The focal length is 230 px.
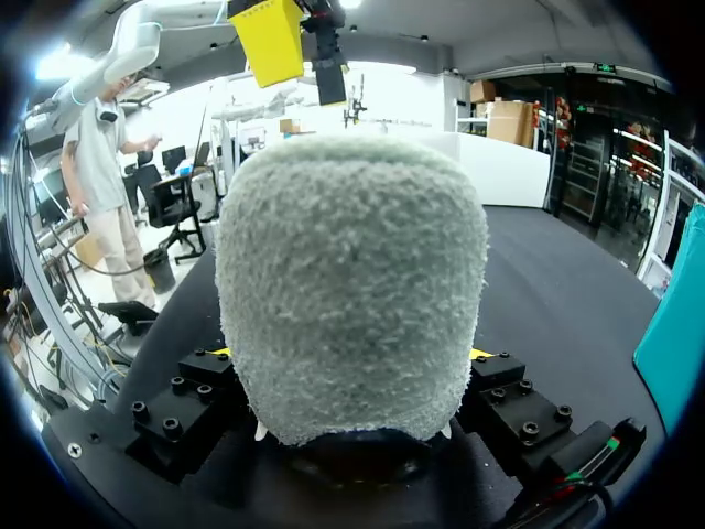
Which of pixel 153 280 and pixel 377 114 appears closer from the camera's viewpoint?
pixel 153 280

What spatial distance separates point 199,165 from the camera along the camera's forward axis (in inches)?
65.12

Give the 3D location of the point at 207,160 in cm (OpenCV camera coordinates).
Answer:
(-144.9, -98.6, 182.2)

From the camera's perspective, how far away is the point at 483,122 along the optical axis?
3287 mm

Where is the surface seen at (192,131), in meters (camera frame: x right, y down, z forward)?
(-3.023, -2.396, 3.077)

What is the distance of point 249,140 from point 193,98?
1.554 metres

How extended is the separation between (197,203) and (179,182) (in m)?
0.588

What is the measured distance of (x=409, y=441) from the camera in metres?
0.045

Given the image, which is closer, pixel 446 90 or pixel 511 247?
pixel 511 247

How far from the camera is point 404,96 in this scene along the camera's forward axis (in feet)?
12.150

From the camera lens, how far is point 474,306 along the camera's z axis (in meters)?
0.053

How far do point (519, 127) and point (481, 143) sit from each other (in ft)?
10.161

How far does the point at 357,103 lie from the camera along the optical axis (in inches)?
54.87

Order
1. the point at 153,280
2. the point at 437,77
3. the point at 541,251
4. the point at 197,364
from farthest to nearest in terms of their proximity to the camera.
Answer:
the point at 437,77, the point at 153,280, the point at 541,251, the point at 197,364

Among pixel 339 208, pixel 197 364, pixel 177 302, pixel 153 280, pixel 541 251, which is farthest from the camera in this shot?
pixel 153 280

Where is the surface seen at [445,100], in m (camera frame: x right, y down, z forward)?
(1.896, -3.308, 3.750)

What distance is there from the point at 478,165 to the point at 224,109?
1.834 metres

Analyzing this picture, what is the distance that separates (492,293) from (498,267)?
0.053 m

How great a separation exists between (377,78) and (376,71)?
0.184 m

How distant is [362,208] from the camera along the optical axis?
0.041 meters

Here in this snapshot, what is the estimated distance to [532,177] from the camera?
15.96 inches

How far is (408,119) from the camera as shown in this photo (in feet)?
12.883
